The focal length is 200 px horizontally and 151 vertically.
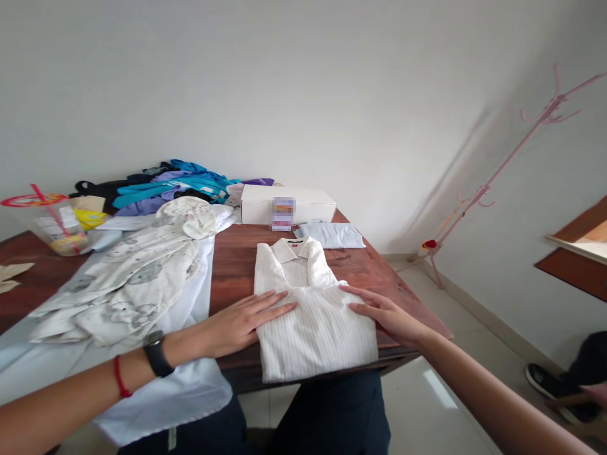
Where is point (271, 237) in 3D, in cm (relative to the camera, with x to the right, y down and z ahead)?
(-10.5, 4.5, 65.2)

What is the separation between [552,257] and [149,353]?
1.743m

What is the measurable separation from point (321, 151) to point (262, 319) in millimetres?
1144

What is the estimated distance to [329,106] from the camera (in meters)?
1.020

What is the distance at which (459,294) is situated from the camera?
4.624 ft

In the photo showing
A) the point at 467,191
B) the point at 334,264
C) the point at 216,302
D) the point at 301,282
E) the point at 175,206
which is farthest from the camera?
the point at 467,191

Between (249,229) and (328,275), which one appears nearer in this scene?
(328,275)

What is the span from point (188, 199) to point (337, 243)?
532mm

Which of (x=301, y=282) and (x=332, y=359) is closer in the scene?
(x=332, y=359)

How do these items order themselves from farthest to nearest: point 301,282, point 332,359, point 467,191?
1. point 467,191
2. point 301,282
3. point 332,359

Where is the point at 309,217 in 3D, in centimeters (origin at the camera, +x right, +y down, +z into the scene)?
(2.3, -5.2, 73.1)

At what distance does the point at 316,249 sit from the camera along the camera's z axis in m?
0.546

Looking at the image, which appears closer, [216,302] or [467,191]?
[216,302]

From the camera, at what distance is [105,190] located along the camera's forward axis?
69.4 cm

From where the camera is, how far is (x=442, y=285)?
154.4 cm

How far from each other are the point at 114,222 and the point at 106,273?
12.19 inches

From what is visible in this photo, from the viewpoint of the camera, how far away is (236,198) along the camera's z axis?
78.3 cm

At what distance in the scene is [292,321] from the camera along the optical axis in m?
0.338

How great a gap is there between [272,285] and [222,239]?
0.935ft

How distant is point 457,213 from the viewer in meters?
1.242

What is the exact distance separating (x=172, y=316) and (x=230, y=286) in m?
0.118

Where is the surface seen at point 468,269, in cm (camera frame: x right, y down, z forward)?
(112.6, 38.1, 131.8)

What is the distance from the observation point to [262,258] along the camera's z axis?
1.668ft
